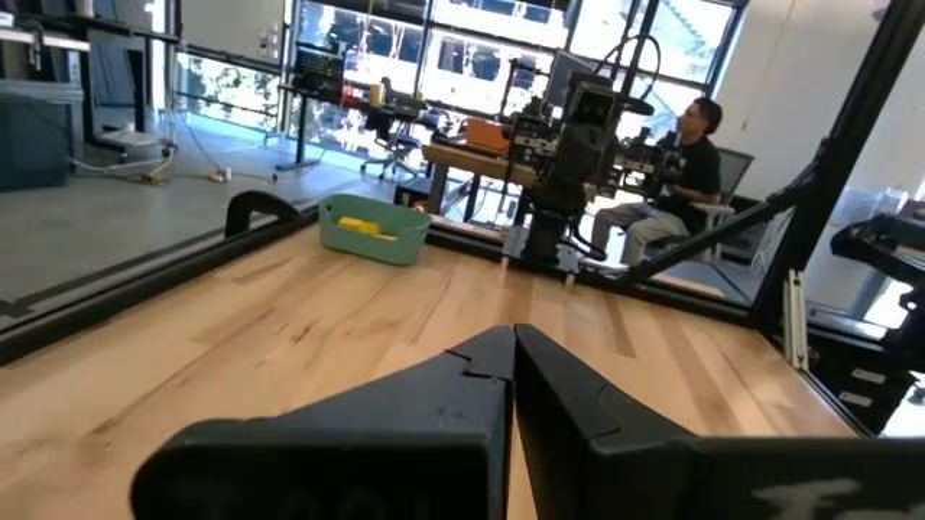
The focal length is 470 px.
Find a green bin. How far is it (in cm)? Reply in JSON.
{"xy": [406, 244], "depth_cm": 64.7}
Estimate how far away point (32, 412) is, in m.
0.290
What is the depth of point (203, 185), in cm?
365.9
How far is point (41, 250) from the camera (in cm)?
220.9
